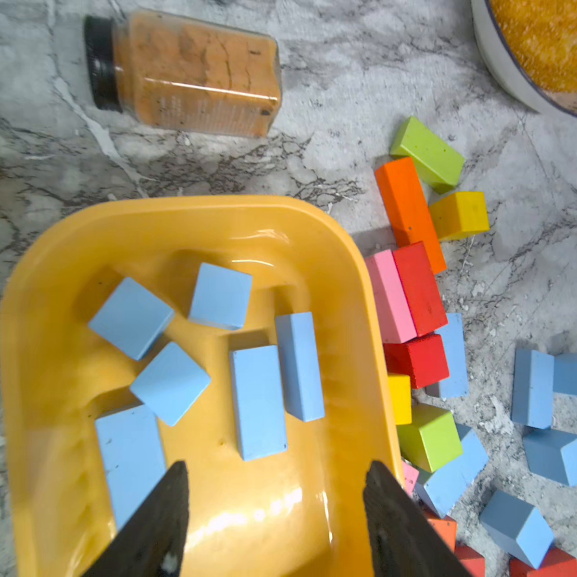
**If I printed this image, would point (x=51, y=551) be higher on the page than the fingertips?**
No.

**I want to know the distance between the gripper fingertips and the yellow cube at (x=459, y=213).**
roughly 23.0 centimeters

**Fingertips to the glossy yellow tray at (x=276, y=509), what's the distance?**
13.0 centimeters, roughly.

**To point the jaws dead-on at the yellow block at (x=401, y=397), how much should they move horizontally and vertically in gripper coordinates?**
Move the gripper 8.4 centimeters right and 6.2 centimeters down.

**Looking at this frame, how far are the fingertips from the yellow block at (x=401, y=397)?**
approx 14.2 centimeters

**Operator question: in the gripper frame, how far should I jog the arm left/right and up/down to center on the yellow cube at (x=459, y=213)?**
The alignment correction needed for the yellow cube at (x=459, y=213) in the tool frame is 14.1 centimeters right and 3.0 centimeters up.

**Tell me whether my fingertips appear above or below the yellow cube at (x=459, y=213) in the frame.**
In the frame, the fingertips are below the yellow cube at (x=459, y=213).

